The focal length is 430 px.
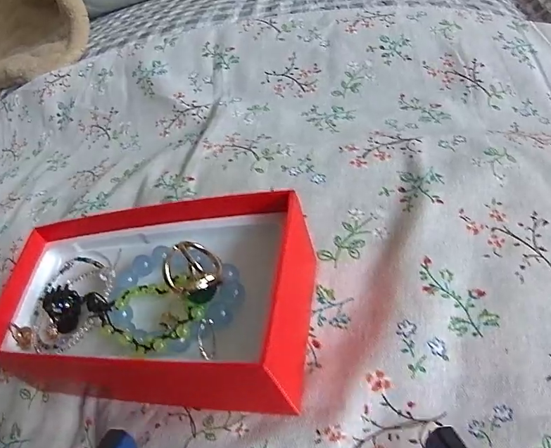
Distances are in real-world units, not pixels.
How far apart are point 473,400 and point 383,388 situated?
0.04m

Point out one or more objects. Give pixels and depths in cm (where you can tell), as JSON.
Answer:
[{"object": "green bead bracelet", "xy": [146, 316]}, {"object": "red open box", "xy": [167, 379], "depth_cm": 17.5}, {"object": "pale blue bead bracelet", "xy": [143, 269]}]

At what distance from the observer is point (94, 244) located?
0.823 feet

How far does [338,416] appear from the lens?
7.13 inches

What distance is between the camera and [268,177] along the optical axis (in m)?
0.30

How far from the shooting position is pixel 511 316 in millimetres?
197

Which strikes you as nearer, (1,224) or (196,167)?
(196,167)

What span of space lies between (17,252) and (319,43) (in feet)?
1.11

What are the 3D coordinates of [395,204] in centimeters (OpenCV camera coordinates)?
(7.4, -1.4, 26.5)

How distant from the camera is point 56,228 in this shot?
0.830 feet

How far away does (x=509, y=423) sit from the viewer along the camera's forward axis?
161mm

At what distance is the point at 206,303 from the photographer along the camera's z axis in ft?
0.62

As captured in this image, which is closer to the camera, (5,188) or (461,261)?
(461,261)

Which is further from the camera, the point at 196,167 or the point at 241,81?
the point at 241,81

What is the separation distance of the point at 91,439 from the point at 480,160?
0.990ft

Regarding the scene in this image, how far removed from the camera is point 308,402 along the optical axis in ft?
0.63

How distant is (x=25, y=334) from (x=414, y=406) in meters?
0.22

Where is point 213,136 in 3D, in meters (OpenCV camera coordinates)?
(-0.052, -0.076, 0.363)
